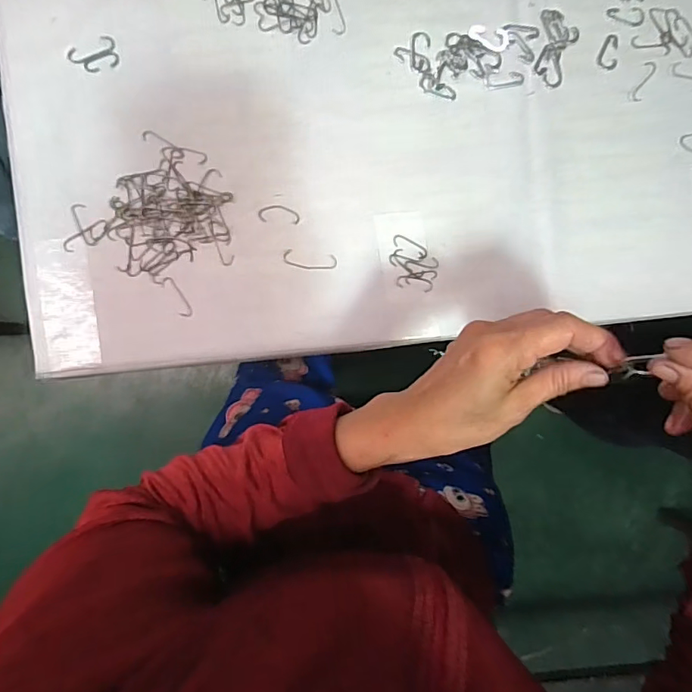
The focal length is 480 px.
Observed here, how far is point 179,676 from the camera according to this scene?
193mm

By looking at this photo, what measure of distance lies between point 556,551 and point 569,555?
0.118ft

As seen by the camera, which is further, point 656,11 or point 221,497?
point 656,11

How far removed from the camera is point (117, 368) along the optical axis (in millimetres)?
447

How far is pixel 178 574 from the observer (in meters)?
0.258

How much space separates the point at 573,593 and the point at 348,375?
3.487ft

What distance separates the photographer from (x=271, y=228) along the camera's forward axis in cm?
45.4

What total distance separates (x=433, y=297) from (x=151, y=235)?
269 millimetres

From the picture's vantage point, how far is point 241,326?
18.02 inches

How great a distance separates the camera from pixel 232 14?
17.68 inches

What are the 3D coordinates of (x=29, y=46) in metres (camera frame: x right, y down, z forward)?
(-0.287, -0.271, 0.439)

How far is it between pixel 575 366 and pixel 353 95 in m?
0.328

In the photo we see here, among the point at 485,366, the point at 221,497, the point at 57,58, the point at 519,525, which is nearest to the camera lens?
the point at 485,366

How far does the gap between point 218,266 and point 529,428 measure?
111.8 cm

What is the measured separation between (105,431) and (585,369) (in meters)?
1.260

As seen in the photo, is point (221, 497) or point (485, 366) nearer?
point (485, 366)

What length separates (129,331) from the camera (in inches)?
17.74

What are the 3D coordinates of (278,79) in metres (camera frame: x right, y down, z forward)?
(-0.062, -0.247, 0.450)

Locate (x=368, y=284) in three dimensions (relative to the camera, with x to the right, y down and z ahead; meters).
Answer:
(0.021, -0.058, 0.459)

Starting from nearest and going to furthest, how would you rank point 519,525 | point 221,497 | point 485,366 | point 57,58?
point 485,366 < point 221,497 < point 57,58 < point 519,525

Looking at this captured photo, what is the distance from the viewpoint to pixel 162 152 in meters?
0.449

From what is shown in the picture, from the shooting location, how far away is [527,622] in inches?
51.30

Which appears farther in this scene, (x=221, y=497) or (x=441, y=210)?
(x=441, y=210)
